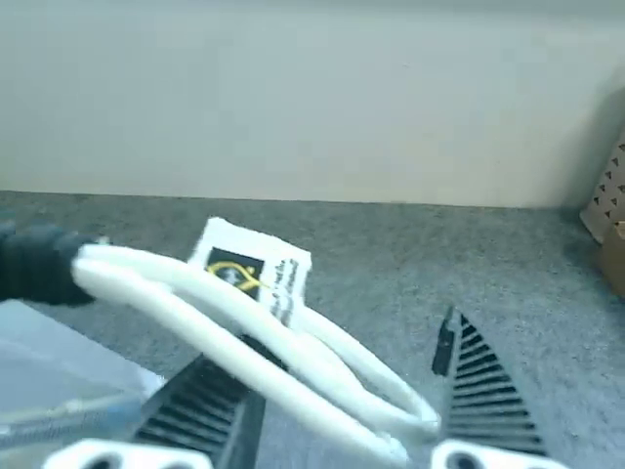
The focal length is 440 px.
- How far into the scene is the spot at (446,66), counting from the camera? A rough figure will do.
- 17 inches.
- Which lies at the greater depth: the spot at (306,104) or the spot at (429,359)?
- The spot at (306,104).
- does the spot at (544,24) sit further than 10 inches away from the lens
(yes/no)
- Yes.
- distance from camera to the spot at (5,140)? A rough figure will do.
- 18 inches.
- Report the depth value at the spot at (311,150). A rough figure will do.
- 19 inches.
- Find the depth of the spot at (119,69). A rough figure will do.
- 16 inches.
